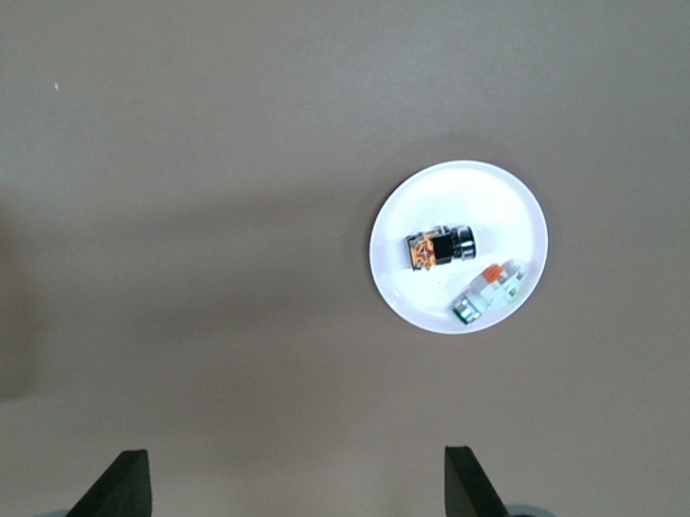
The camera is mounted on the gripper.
Drag the white plate near (456, 195) horizontally toward the nearest side edge of the frame. Which of its sides is at the back, right or left? Format: JSON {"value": "left"}
After a vertical cut through the gripper's center, which piece, right or left, should I keep to hold on to the orange switch near (441, 247)? Format: JSON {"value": "right"}
